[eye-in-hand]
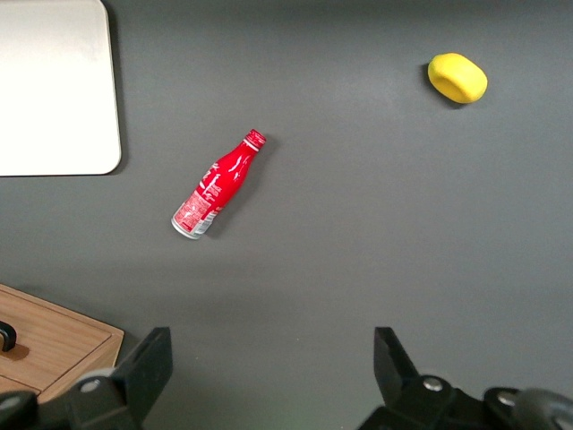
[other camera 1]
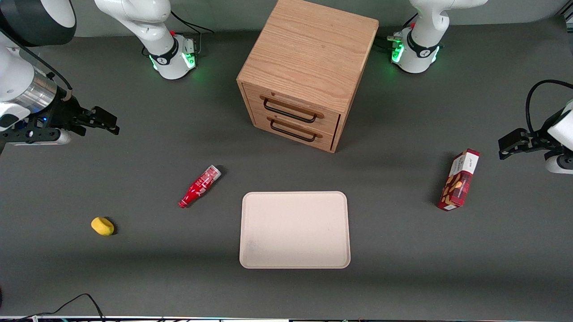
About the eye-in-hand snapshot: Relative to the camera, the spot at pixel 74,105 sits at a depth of 21.3 in.
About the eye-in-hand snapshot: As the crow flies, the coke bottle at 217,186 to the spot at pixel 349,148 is 8.2 in.
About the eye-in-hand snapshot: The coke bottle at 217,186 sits 19.7 in from the camera.
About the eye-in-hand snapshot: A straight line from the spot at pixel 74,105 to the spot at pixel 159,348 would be 21.8 in long.
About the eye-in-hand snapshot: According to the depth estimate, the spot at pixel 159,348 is 5.2 in from the camera.
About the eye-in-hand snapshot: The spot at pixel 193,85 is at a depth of 20.9 in.
